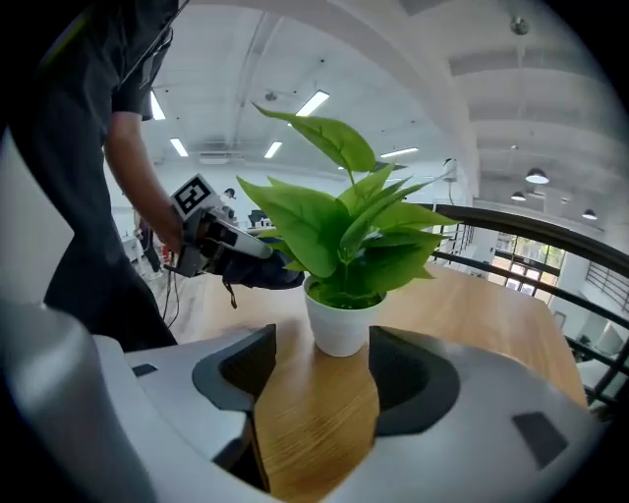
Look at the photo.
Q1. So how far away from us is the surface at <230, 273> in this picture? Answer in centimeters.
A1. 20.6 centimeters, roughly.

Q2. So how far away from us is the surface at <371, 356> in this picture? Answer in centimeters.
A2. 9.4 centimeters, roughly.

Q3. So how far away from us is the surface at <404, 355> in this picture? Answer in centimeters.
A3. 6.2 centimeters, roughly.

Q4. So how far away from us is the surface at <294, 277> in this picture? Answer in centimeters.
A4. 24.0 centimeters, roughly.

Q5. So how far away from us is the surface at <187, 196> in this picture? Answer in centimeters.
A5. 18.0 centimeters, roughly.

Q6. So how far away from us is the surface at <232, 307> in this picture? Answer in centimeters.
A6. 29.8 centimeters, roughly.

